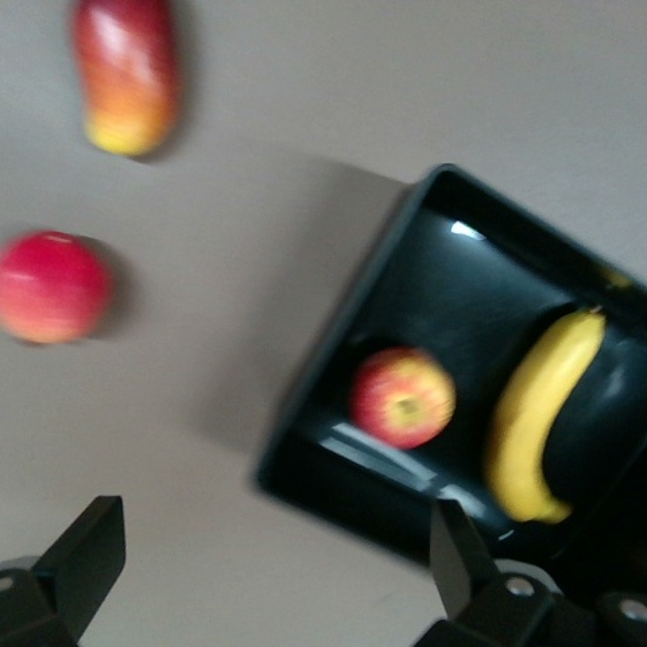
In the left-right direction, the box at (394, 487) is displaced from the claw by 0.085 metres to the right.
Lining up the fingers on the red fruit means moving them 0.163 metres to the left and 0.075 metres up.
I need to move sideways to line up with the banana, and the move is 0.186 metres to the right.
The apple appears at a camera distance of 0.369 metres.
Depth-wise, along the approach, the red fruit lies in front of the fingers by 0.186 metres.
The left-right offset of the apple with respect to the end effector is 0.074 metres to the right.
The forward offset of the banana from the gripper's fingertips along the tool axis is 0.236 metres.
